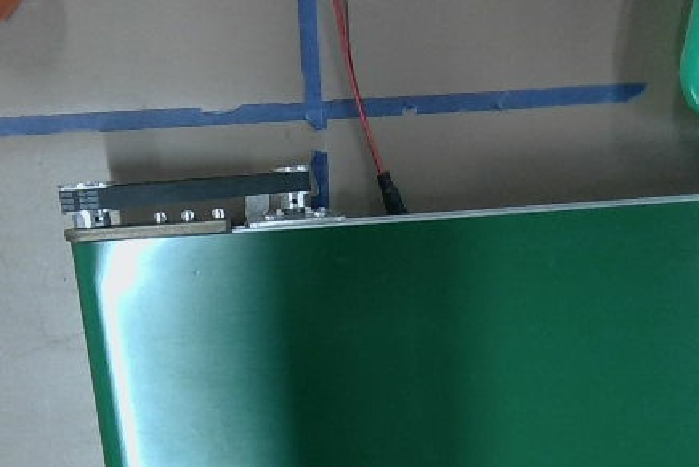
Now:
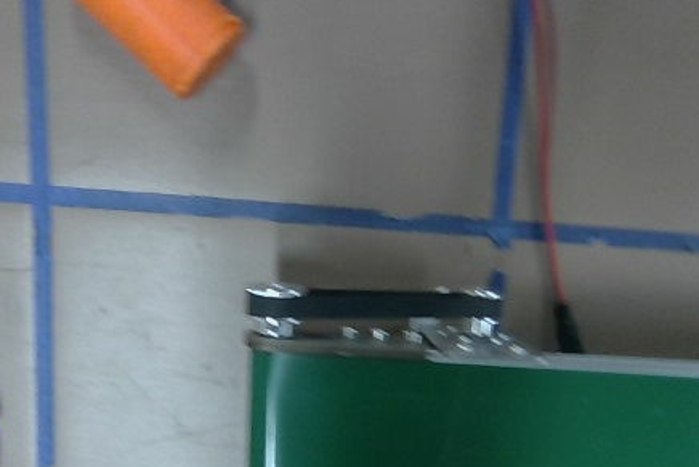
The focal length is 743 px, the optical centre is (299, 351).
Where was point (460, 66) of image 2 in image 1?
out of view
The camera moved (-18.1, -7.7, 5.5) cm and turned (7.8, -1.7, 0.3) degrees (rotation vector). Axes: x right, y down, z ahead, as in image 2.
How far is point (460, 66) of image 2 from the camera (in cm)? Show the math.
Match in image 1: out of view, so can't triangulate
Depth ≈ 35.0 cm
